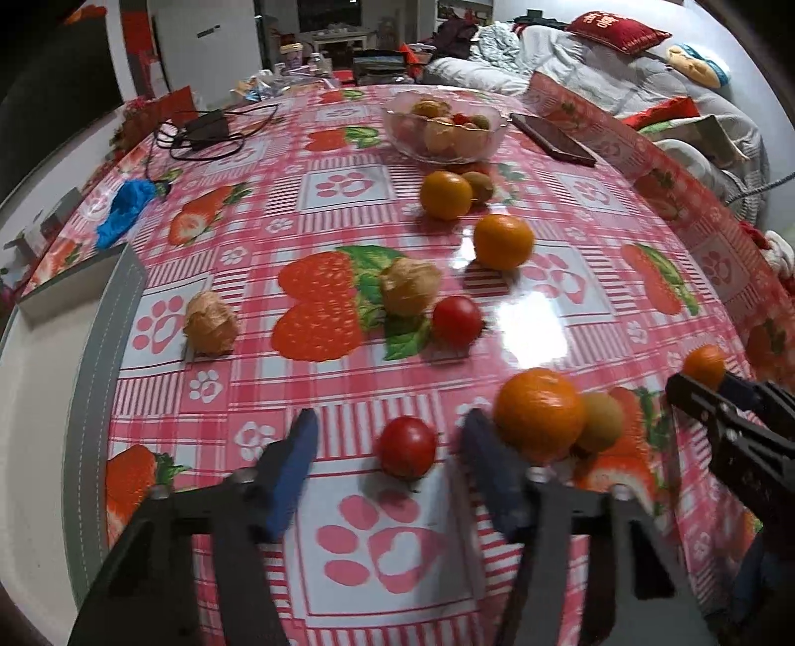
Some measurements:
<question>Quick one: is the small round red tomato near (407, 443) under 0.01 m wide? Yes or no?</question>
<answer>no</answer>
<question>Which one is more in the foreground, the small round red tomato near (407, 443) or the black phone?</question>
<answer>the small round red tomato</answer>
